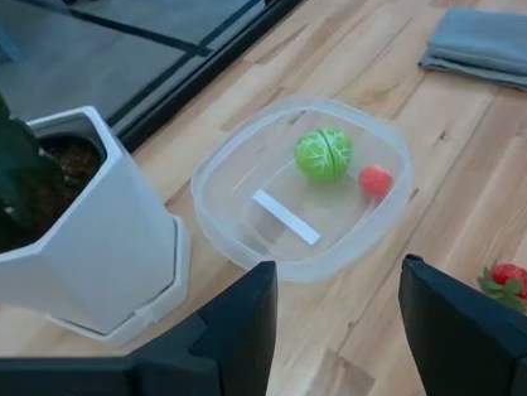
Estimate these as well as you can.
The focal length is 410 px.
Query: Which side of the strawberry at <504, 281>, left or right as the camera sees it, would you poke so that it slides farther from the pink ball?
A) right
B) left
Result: B
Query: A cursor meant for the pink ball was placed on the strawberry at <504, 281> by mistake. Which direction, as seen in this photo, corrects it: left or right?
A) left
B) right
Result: A
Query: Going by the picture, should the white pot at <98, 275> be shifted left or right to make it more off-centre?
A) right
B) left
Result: B
